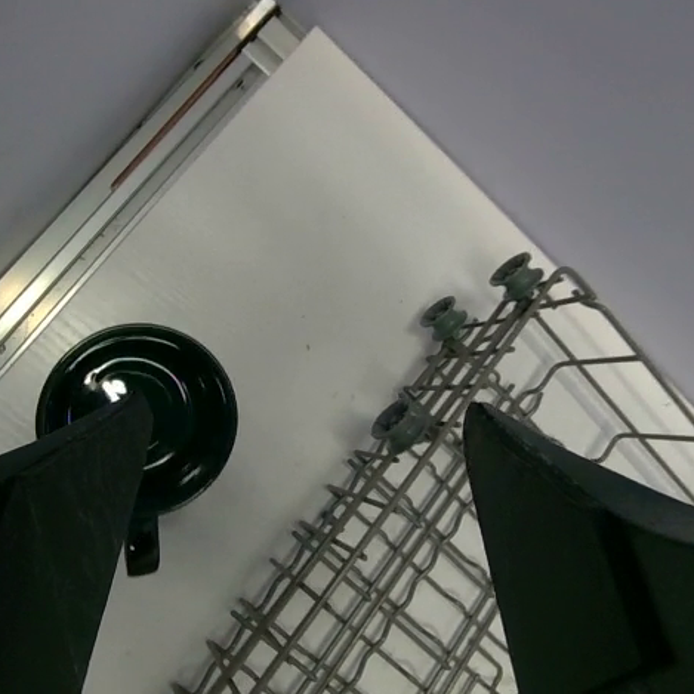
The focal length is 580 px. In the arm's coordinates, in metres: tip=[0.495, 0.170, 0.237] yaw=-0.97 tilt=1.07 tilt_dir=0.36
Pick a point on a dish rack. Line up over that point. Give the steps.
Dish rack: at (378, 604)
Going straight down, the gripper lands at: (198, 414)
Offset right in the image: about 0.139 m
Offset up in the image: about -0.123 m
Image right, in the arm's axes = (cos(yaw), sin(yaw)) = (cos(-0.97), sin(-0.97)) = (0.565, -0.825)
Image up, in the arm's axes = (-sin(yaw), cos(yaw)) = (0.825, 0.565)
Move = offset right * image right + offset up * image up = 0.139 * (0.565, -0.825) + (-0.123) * (0.825, 0.565) = (-0.023, -0.184) m
New position = tip + move = (0.495, 0.170) + (-0.023, -0.184) = (0.472, -0.014) m
Distance to move = sqrt((-0.023)^2 + (-0.184)^2) = 0.185 m
Lined up before the move (within 0.02 m)? 0.185 >= 0.02, so no
